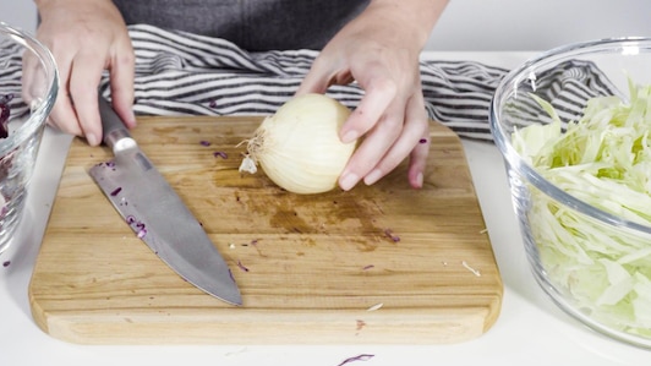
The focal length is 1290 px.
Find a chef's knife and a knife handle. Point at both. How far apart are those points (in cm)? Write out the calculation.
Chef's knife: at (158, 213), depth: about 119.9 cm
Knife handle: at (110, 124), depth: about 129.0 cm
Offset across the image: about 10.5 cm
Depth offset = 129.0 - 119.9 = 9.1 cm
Total distance = sqrt(offset across the image^2 + depth offset^2) = sqrt(10.5^2 + 9.1^2) = 13.9 cm
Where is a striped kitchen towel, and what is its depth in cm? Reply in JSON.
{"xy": [280, 74], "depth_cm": 144.0}
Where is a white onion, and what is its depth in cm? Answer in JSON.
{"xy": [301, 145], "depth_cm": 119.4}
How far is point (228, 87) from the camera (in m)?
1.40
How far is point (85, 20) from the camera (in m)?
1.32
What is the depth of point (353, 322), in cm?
110.9
